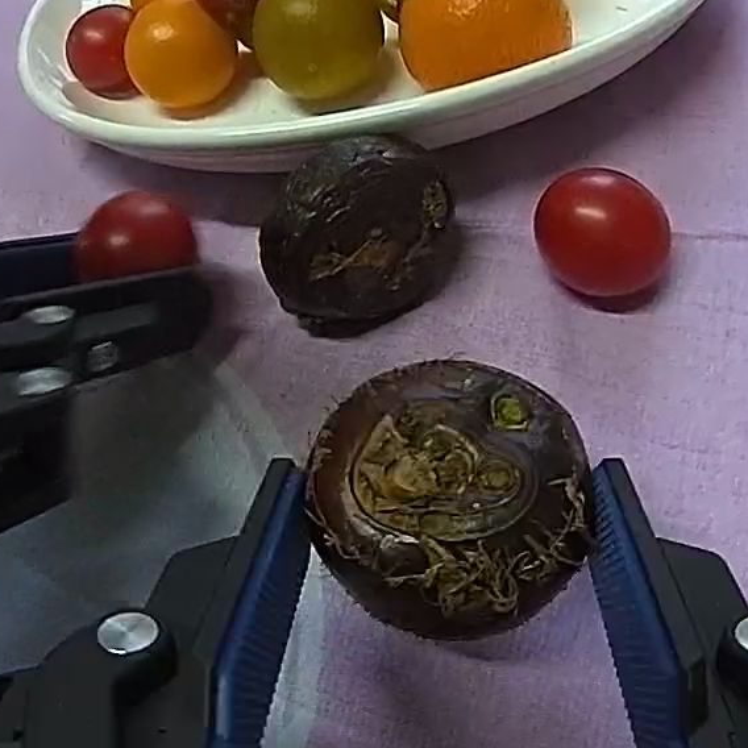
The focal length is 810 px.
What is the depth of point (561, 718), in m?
0.124
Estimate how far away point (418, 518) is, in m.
0.105
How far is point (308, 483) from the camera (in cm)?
11.4
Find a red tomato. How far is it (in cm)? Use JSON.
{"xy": [602, 231], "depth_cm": 16.9}
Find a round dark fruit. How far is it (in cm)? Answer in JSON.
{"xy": [448, 481], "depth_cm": 10.7}
